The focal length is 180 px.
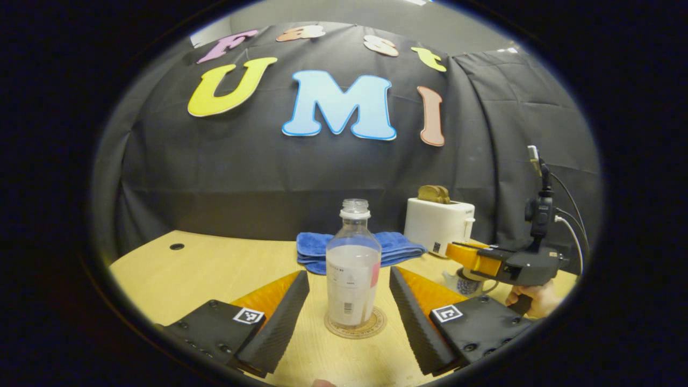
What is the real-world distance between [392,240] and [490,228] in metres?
0.499

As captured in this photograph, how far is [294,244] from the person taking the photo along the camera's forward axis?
51.4cm

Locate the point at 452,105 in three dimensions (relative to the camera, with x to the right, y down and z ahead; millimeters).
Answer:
(446, -435, 503)

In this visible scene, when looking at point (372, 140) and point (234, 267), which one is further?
point (372, 140)

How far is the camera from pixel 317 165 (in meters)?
0.513

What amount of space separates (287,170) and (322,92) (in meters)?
0.331

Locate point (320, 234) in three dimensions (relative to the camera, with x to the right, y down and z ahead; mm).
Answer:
(-75, 125, 510)

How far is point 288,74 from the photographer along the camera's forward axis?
45.5cm

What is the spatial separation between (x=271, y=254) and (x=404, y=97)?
773mm

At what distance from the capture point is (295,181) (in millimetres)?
507

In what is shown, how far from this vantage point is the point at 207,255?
1.130 feet

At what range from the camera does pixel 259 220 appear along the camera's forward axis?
501mm

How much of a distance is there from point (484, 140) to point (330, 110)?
670 millimetres

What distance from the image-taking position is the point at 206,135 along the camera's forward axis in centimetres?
42.3

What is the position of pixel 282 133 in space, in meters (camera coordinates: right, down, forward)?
(-0.194, -0.233, 0.483)

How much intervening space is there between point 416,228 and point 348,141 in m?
0.388

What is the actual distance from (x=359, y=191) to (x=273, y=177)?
0.903 ft

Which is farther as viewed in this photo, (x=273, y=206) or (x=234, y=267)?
(x=273, y=206)

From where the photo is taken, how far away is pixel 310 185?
0.517m

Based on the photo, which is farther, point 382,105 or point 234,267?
point 382,105

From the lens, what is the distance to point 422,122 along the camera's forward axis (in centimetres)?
55.0
